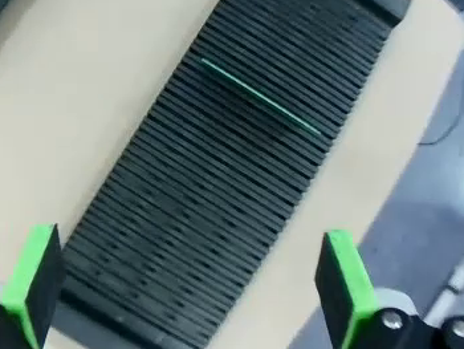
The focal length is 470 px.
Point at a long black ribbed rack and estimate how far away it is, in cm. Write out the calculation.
Location: (190, 210)
Edge pixels: (150, 108), (297, 201)
Span in the image = √((297 − 150)² + (201 − 108)²) = 174 px
Real span ≈ 17.4 cm
Depth = focal length × real span / span in the image = 470 × 17.4 / 174 = 47.0 cm
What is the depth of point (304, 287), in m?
0.47
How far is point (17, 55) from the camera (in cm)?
48.5
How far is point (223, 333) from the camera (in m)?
0.46
